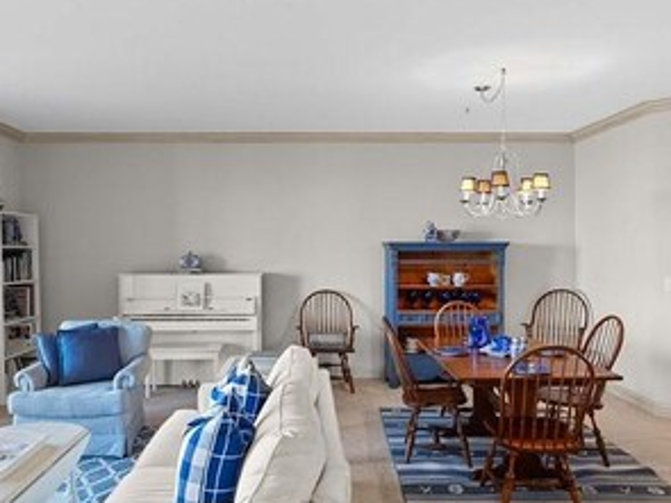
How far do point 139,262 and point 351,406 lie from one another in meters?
2.69

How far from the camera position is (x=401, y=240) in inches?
251

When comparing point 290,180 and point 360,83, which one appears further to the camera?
point 290,180

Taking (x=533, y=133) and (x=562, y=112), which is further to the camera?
(x=533, y=133)

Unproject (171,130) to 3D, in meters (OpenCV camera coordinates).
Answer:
(-1.67, -1.22, 6.04)

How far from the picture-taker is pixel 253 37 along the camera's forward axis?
342 cm

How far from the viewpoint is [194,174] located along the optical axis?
627 cm

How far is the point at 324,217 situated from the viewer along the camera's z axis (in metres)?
6.36

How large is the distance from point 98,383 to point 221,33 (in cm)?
252

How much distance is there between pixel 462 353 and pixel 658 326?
2106mm

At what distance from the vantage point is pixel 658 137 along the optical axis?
514 cm

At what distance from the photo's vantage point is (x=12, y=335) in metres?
5.65

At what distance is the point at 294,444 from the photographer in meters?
1.91

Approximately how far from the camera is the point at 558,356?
3483mm

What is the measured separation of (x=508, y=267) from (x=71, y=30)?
4.79m

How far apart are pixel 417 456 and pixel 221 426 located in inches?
89.9

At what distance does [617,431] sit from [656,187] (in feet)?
6.66

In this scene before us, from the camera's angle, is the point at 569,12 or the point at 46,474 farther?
the point at 569,12

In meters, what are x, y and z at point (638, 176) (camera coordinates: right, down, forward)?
(2.60, -0.65, 5.37)

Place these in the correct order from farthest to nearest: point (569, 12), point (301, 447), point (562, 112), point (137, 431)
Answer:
point (562, 112), point (137, 431), point (569, 12), point (301, 447)

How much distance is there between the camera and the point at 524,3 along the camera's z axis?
118 inches

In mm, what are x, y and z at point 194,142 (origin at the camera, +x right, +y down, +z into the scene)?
(-1485, -1137, 6243)

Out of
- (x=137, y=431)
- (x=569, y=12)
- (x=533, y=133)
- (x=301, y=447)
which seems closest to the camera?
(x=301, y=447)
